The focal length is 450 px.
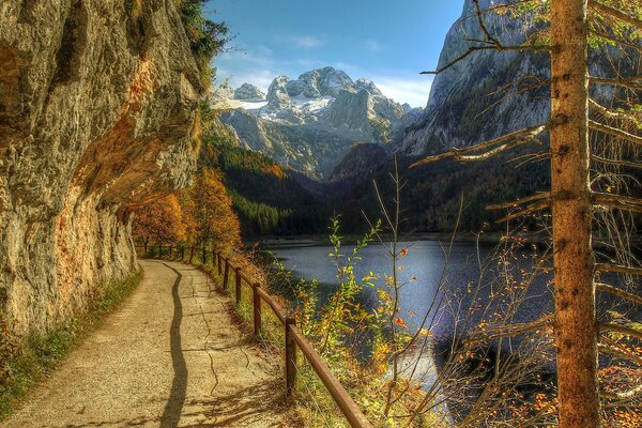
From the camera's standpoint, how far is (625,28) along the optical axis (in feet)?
15.9

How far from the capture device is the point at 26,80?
5.96 m

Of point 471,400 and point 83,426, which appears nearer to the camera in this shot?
point 83,426

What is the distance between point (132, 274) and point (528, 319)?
17745 millimetres

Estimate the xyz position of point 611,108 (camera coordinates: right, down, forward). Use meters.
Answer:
(2.71, -0.98, 4.21)

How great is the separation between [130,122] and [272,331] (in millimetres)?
6133

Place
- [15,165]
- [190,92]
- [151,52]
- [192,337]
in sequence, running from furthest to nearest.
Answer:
[190,92] > [151,52] > [192,337] > [15,165]

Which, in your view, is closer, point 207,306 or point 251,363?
point 251,363

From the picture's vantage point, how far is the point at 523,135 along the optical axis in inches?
130

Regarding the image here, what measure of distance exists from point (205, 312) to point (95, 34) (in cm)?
715

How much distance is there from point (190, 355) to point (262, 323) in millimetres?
1982

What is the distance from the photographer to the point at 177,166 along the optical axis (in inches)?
680

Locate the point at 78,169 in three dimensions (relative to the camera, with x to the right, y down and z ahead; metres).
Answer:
(-5.36, -0.98, 9.97)

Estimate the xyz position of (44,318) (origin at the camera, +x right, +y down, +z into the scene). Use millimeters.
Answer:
(-4797, 1809, 7816)

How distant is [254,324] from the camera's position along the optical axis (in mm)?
9742

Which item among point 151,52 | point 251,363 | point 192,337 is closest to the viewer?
point 251,363

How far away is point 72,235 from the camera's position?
423 inches

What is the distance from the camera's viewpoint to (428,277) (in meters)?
38.0

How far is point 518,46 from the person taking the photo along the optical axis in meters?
3.20

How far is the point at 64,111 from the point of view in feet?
24.1

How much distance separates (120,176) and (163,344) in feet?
20.4

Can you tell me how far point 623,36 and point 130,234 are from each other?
20.5m

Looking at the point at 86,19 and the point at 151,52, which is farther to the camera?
the point at 151,52
